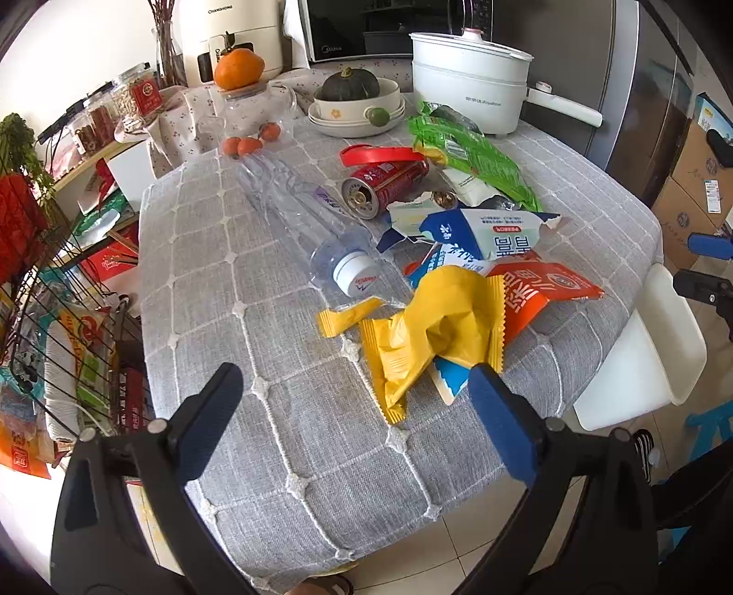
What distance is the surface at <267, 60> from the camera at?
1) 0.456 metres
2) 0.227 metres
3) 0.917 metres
1) 0.456 metres
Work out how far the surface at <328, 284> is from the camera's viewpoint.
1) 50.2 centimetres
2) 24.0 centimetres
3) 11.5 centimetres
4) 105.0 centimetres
2) 24.0 centimetres
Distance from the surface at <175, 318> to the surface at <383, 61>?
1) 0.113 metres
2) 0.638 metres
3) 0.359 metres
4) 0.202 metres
2) 0.638 metres
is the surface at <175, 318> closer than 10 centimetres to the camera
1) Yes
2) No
2) No
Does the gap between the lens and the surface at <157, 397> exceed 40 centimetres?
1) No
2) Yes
1) No
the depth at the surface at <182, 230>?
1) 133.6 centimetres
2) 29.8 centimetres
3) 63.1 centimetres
2) 29.8 centimetres
